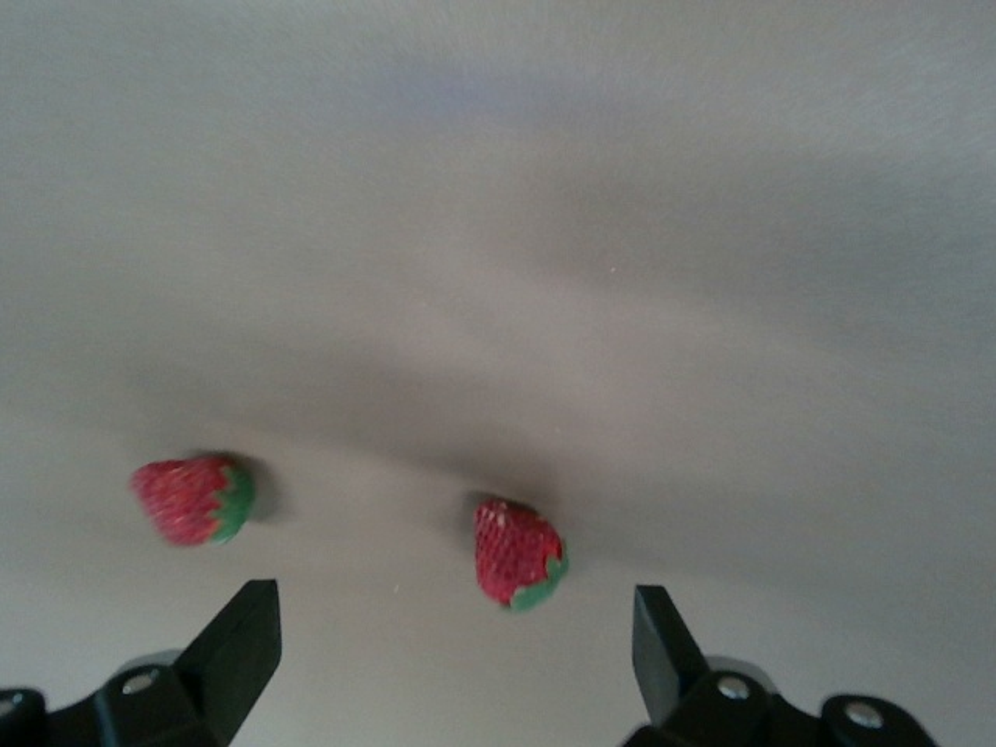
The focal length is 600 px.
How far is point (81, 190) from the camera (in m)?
0.186
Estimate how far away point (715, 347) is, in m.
0.181
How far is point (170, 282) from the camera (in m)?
0.196
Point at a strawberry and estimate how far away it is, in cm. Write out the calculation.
Position in the image: (520, 551)
Edge pixels: (521, 505), (521, 609)
Size in pixels = 609 - 505 = 104 px
Actual size: about 3.5 cm
Distance = focal length * actual size / size in pixels = 600 * 3.5 / 104 = 20.2 cm
